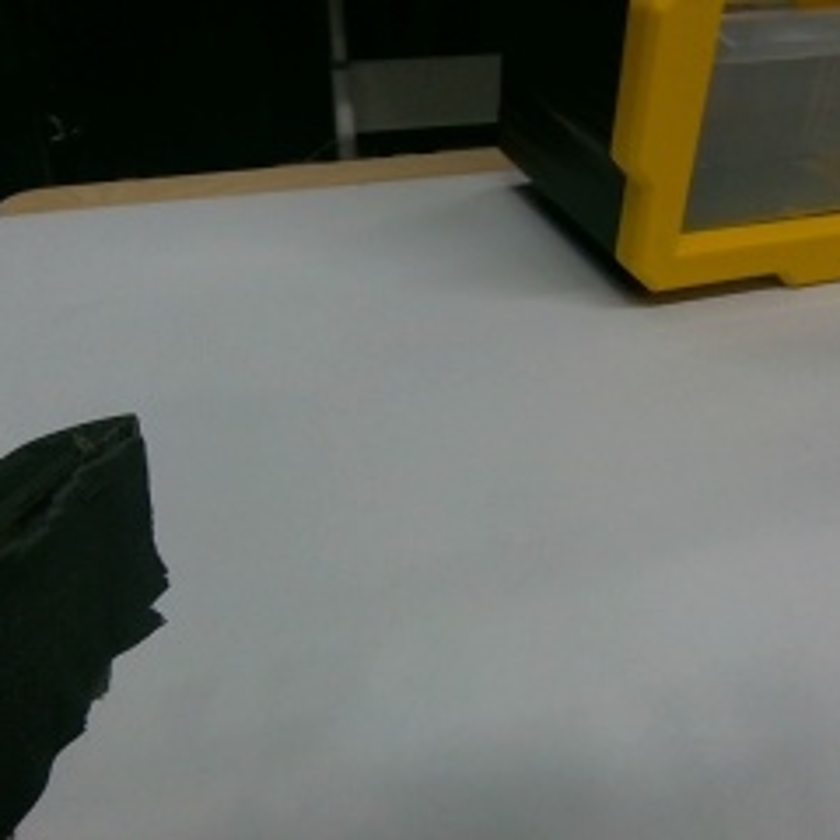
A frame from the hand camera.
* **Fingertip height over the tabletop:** 75 mm
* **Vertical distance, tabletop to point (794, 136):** 60 mm
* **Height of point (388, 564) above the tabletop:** 0 mm
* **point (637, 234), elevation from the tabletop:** 32 mm
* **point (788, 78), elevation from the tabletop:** 82 mm
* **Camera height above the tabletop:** 150 mm
